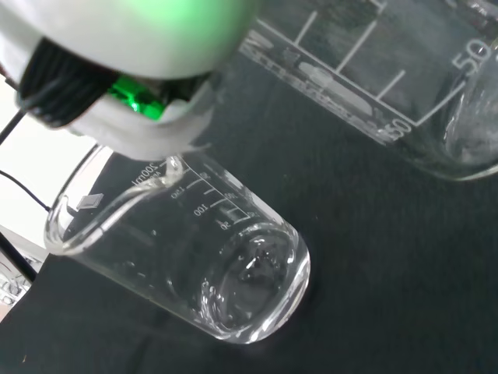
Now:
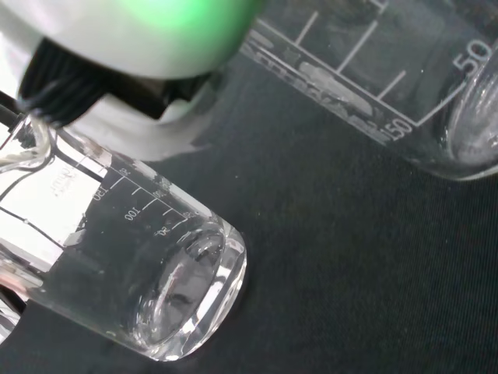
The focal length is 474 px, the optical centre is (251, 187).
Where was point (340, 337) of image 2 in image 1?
[420, 347]
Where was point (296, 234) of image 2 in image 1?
[362, 245]
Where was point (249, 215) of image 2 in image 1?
[306, 216]
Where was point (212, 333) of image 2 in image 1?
[284, 323]
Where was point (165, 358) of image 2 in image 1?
[237, 342]
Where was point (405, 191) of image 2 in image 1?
[475, 224]
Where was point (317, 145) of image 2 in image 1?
[376, 159]
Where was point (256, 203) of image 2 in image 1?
[313, 205]
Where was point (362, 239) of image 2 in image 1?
[434, 262]
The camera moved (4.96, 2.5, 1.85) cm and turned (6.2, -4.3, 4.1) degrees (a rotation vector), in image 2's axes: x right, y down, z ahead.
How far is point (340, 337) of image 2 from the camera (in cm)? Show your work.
In image 1: (420, 347)
Lens distortion: small
Corrected for the turn = (420, 347) rotated by (-6.2, 4.3, -4.1) degrees = (484, 398)
Disparity in x = 484 - 340 = 144 px
Pixels from centre = 484 - 251 = 233 px
Depth = (focal length · move right - pixels from centre · move ahead) / disparity = (474 · 4.96 - 233 · 1.85) / 144 = (2351.04 - 431.05) / 144 = 1919.99 / 144 = 13.3 cm
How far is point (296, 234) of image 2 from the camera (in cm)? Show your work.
In image 1: (362, 245)
Lens distortion: small
Corrected for the turn = (362, 245) rotated by (-6.2, 4.3, -4.1) degrees = (409, 290)
Disparity in x = 409 - 296 = 113 px
Pixels from centre = 409 - 251 = 158 px
Depth = (focal length · move right - pixels from centre · move ahead) / disparity = (474 · 4.96 - 158 · 1.85) / 113 = (2351.04 - 292.3) / 113 = 2058.74 / 113 = 18.2 cm
